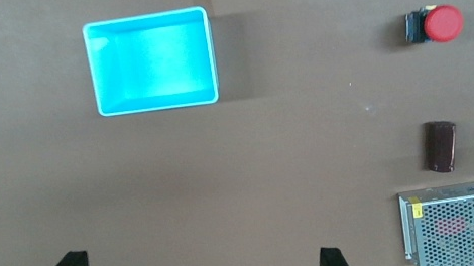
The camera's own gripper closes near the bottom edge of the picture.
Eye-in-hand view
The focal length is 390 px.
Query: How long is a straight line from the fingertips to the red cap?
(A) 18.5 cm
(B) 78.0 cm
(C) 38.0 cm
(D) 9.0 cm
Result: C
